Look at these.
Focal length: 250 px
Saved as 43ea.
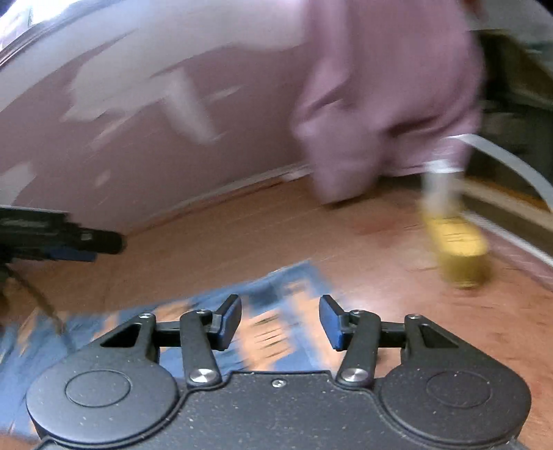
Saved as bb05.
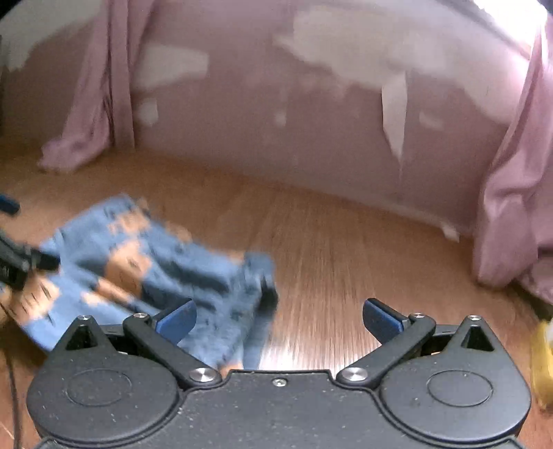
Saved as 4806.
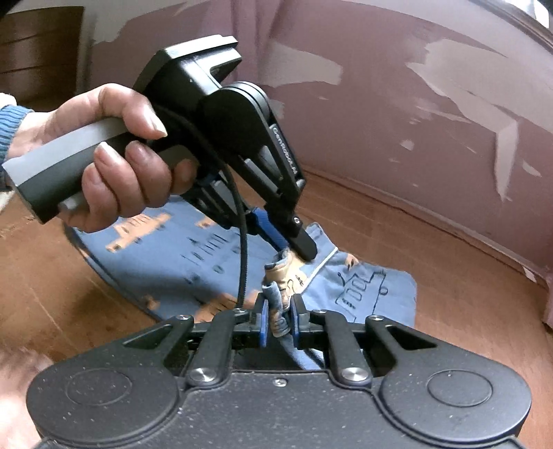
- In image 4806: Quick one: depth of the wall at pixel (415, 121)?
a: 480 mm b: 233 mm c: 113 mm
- a: 480 mm
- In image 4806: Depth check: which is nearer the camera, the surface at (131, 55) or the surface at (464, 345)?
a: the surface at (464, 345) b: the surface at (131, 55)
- a: the surface at (464, 345)
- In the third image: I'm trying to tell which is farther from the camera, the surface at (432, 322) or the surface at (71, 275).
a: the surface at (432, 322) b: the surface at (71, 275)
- a: the surface at (432, 322)
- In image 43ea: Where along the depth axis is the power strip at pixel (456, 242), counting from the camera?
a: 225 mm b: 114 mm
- a: 225 mm
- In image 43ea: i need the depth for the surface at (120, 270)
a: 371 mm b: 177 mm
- a: 371 mm
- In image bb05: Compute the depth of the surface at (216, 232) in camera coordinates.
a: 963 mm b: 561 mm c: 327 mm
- c: 327 mm
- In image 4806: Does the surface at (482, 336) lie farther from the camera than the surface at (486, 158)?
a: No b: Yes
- a: No
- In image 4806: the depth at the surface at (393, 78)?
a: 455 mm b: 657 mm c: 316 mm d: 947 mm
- a: 455 mm
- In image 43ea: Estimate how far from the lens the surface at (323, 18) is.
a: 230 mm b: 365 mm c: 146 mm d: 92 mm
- b: 365 mm
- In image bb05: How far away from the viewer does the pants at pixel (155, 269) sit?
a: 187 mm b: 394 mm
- a: 187 mm
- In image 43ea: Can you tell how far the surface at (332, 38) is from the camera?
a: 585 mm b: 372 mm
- b: 372 mm
